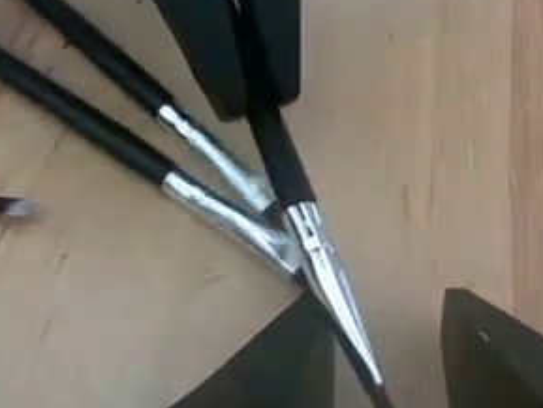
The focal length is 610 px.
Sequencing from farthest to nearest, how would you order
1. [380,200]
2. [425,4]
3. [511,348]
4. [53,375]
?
[425,4], [380,200], [53,375], [511,348]

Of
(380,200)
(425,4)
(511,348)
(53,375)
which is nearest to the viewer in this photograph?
(511,348)

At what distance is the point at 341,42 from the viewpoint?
138mm

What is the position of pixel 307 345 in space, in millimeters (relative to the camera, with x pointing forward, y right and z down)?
(80, 5, 19)

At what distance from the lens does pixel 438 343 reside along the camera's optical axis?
0.353 feet

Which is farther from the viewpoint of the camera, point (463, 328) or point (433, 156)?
point (433, 156)

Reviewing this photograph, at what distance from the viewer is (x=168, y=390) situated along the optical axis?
0.099 metres

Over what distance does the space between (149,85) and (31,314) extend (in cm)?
4.8

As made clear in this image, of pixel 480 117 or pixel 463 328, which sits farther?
pixel 480 117

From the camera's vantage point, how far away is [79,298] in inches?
4.13

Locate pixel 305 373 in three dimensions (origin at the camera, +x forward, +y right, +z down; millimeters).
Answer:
(72, 4, 20)

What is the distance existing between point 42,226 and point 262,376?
0.188ft

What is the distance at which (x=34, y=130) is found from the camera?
0.392 feet

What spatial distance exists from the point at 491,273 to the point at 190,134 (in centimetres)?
6.4

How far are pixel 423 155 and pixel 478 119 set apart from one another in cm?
1.8

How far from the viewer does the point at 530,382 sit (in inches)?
2.62

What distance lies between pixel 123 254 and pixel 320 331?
4.1 cm

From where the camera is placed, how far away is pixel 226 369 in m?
0.074

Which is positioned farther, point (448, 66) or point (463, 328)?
point (448, 66)

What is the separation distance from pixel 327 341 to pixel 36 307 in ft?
0.163

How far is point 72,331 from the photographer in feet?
0.335

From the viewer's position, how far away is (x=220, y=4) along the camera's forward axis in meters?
0.102

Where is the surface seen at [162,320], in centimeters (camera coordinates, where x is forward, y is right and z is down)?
(10.4, -1.8, 2.0)
